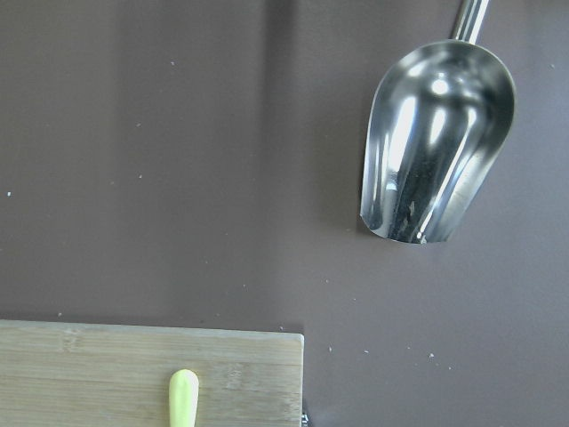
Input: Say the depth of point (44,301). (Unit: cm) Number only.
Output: 34.5
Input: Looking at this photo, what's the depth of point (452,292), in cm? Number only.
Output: 32.9
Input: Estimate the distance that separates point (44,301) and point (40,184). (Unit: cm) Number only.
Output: 9.8
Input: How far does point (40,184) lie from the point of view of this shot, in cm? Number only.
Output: 34.3
